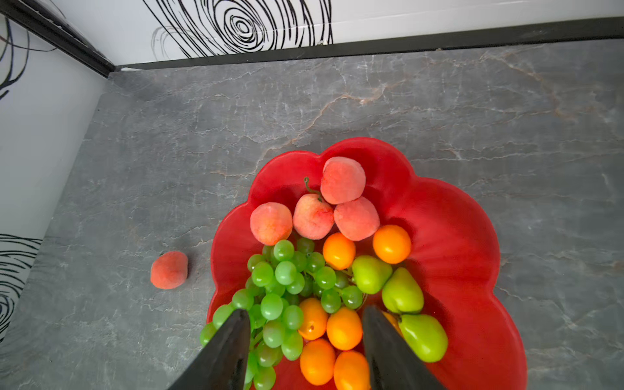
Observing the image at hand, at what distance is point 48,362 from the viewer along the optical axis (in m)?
0.362

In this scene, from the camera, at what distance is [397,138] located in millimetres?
240

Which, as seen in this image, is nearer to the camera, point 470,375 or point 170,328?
point 470,375

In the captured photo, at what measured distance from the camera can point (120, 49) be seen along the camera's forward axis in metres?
0.494

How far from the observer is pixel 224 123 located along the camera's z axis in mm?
339

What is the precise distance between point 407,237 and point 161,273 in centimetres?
27.9

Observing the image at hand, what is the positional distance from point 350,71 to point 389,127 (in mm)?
92

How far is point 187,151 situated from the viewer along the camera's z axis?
356 millimetres

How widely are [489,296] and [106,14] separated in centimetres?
68.1

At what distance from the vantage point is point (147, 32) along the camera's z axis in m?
0.421

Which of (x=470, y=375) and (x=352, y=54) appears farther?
(x=352, y=54)

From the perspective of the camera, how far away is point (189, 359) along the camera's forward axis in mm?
271

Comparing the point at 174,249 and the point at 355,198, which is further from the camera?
the point at 174,249

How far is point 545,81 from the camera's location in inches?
8.01

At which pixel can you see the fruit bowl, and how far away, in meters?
[456, 236], 0.166 meters

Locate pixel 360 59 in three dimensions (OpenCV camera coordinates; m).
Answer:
(0.071, -0.160, 0.278)

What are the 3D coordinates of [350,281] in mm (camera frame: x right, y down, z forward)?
(45, 81, 216)

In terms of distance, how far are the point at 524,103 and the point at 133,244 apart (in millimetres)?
528
